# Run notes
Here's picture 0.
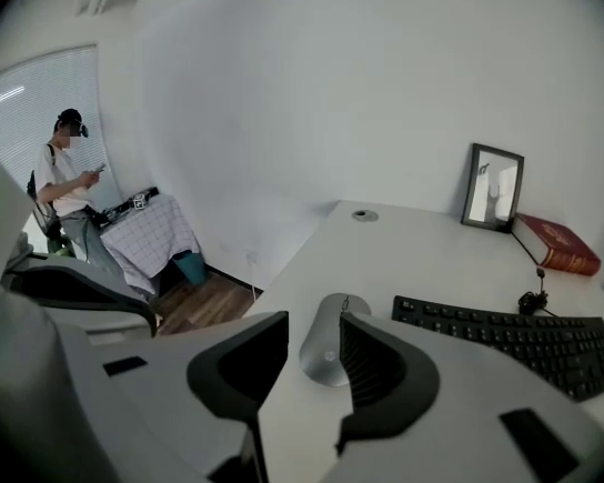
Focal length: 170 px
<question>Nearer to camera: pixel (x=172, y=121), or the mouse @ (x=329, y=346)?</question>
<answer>mouse @ (x=329, y=346)</answer>
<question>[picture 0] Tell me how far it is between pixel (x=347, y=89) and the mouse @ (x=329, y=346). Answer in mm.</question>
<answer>517</answer>
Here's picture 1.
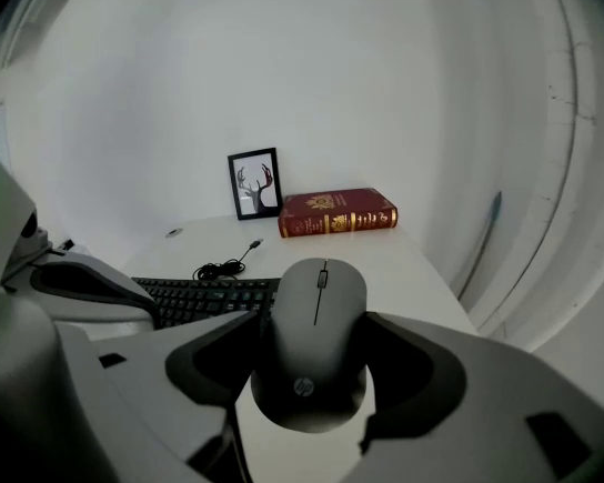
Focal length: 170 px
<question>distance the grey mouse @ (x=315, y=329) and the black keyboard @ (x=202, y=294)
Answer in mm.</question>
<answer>224</answer>
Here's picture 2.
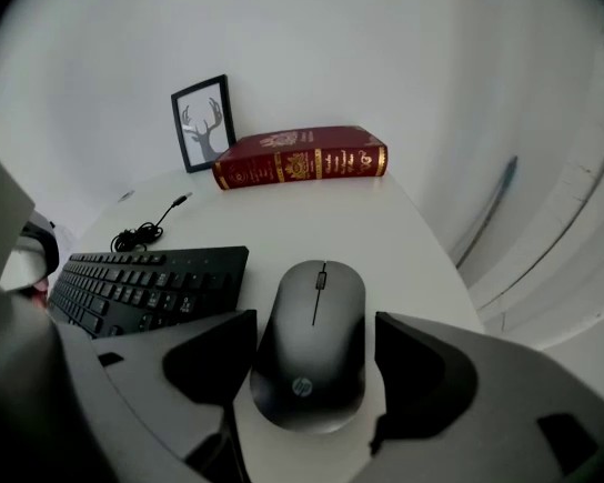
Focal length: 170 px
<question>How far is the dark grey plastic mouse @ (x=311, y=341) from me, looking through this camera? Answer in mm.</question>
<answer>77</answer>
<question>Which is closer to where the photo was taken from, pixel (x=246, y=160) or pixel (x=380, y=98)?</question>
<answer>pixel (x=246, y=160)</answer>
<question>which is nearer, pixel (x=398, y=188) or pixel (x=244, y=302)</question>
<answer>pixel (x=244, y=302)</answer>
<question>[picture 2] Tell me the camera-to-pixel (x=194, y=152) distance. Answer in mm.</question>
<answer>340</answer>
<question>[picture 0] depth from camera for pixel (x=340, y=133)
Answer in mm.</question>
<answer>390</answer>
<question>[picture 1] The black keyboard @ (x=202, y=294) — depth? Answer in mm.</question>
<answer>235</answer>
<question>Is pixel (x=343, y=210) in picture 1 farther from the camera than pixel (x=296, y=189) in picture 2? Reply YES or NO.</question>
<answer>YES</answer>
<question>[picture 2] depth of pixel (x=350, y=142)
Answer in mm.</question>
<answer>223</answer>
